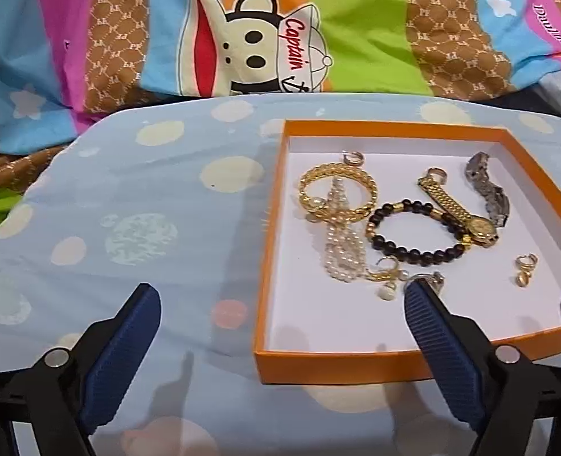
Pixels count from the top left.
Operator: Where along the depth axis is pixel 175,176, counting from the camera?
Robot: approximately 10.9 inches
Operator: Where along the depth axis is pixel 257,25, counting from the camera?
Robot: approximately 16.4 inches
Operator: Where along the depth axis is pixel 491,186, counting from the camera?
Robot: approximately 9.3 inches
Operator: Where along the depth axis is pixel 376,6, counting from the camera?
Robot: approximately 16.5 inches
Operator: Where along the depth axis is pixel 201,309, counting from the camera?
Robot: approximately 7.3 inches
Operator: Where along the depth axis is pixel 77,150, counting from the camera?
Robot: approximately 12.7 inches
